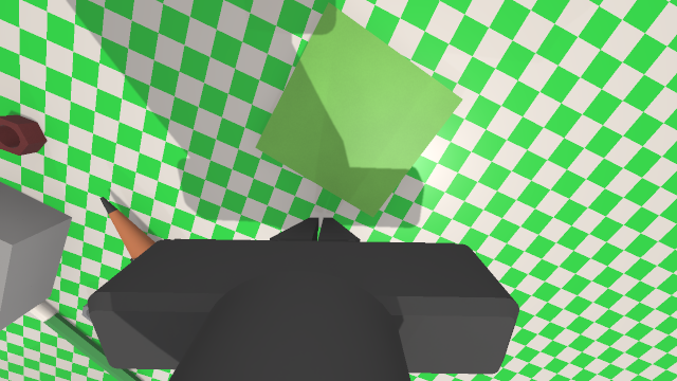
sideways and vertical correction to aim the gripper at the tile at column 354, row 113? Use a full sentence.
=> Depth aside, aligning with the tile at column 354, row 113 needs a move of 0.020 m to the right and 0.065 m up.
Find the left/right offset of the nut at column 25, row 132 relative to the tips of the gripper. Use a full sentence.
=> The TCP must translate sideways to align with the nut at column 25, row 132, by 0.166 m to the left.
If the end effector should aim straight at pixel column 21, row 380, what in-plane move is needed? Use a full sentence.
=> Getting the TCP in line with pixel column 21, row 380 takes 0.284 m to the left and 0.175 m down.
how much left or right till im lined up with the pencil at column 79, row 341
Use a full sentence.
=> Lining my fingers up with the pencil at column 79, row 341 takes a sideways move of 0.198 m to the left.
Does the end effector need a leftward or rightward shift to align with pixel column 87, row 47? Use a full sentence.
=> To grasp pixel column 87, row 47, the jaws have to slide left.
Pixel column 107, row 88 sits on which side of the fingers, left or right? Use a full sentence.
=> With respect to the fingers, pixel column 107, row 88 is located on the left.
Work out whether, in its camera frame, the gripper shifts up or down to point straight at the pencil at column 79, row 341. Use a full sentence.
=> To face the pencil at column 79, row 341 head-on, the arm should shift in its camera frame down.
